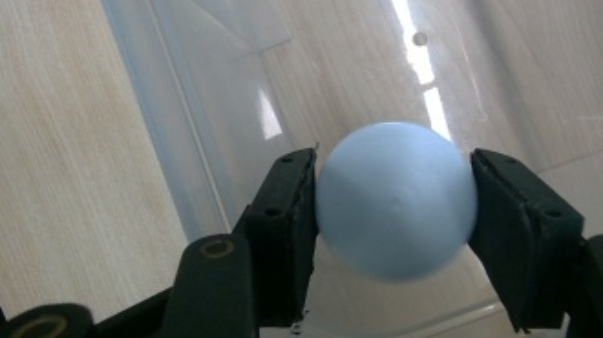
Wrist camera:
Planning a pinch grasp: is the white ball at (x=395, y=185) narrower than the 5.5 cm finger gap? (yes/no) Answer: yes
